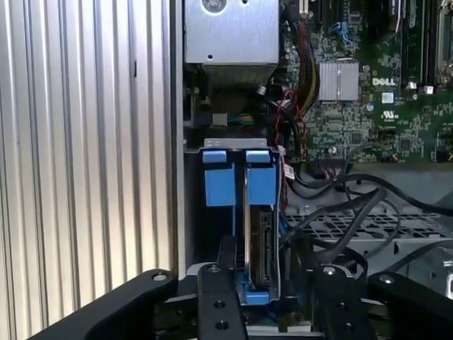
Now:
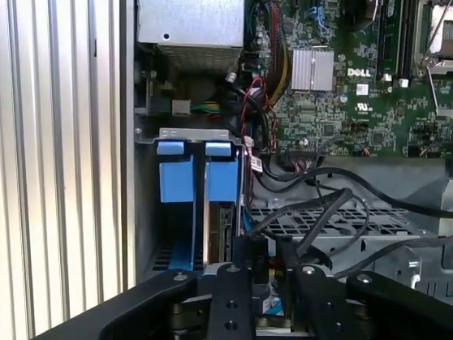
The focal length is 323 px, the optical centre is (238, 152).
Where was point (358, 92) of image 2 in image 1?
[383, 101]
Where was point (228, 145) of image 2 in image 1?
[267, 152]
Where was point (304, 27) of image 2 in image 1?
[328, 42]
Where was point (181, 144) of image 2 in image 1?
[224, 152]
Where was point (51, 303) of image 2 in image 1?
hidden
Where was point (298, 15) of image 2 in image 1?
[322, 30]
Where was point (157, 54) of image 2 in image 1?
[200, 73]
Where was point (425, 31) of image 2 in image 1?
[448, 39]
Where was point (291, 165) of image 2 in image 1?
[321, 173]
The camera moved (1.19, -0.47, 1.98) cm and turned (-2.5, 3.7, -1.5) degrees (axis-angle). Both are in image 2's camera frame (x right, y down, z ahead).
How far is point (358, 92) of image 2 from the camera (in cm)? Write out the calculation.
In image 1: (383, 101)
Lens distortion: small
Without the rotation = (383, 101) rotated by (2.5, -3.7, 1.5) degrees = (361, 91)
Parallax in x = 361 - 358 = 3 px, too small to triangulate
Estimated depth ~ 35.2 cm
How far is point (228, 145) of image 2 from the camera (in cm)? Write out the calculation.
In image 1: (267, 152)
Lens distortion: small
Without the rotation = (267, 152) rotated by (2.5, -3.7, 1.5) degrees = (246, 138)
Parallax in x = 246 - 228 = 18 px
Pixels from centre = 246 - 238 = 8 px
Depth = (focal length * move right - pixels from centre * move ahead) / parallax = (323 * 1.19 - 8 * 1.98) / 18 = (384.37 - 15.84) / 18 = 368.53 / 18 = 20.5 cm
